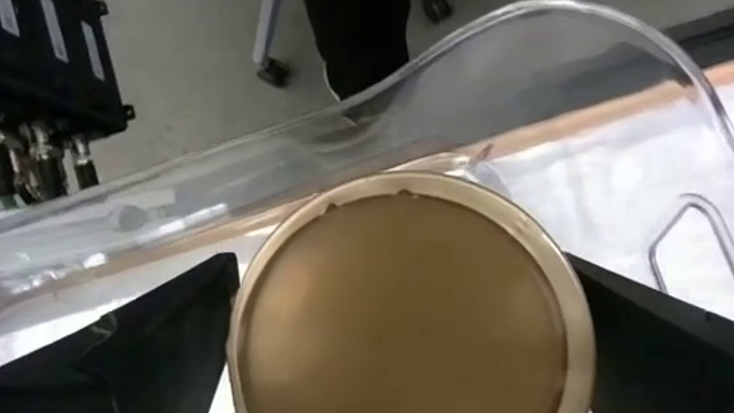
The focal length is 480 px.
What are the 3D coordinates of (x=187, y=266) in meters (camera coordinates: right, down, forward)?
(-0.075, 0.025, 0.200)

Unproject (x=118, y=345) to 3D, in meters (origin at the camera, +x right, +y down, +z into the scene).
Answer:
(-0.034, 0.019, 0.065)

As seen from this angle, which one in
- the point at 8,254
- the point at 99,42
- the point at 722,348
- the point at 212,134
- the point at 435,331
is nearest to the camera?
the point at 722,348

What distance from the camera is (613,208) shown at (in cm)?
19.7

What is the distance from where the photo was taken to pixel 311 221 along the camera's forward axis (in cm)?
9.0

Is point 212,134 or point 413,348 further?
point 212,134

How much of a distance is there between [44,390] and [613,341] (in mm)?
84

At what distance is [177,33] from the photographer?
1.07 m

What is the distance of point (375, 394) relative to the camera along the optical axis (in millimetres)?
87

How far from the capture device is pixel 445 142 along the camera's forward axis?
0.662ft

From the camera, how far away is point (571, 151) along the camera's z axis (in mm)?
199

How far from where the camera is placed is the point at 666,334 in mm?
72

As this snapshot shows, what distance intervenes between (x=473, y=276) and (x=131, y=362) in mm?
56

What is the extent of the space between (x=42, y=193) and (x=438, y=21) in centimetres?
88.8

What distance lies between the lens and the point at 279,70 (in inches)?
40.15

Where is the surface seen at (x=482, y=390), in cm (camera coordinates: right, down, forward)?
(2.0, 3.2, 8.6)

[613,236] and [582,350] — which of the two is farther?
[613,236]

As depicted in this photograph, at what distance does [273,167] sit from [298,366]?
0.411 feet

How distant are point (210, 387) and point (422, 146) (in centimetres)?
13.7

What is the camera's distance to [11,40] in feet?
0.89

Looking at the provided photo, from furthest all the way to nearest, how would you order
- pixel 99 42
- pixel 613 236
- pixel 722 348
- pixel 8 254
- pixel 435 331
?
1. pixel 99 42
2. pixel 613 236
3. pixel 8 254
4. pixel 435 331
5. pixel 722 348

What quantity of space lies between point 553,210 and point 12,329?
9.16 inches

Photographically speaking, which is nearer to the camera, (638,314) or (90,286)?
(638,314)
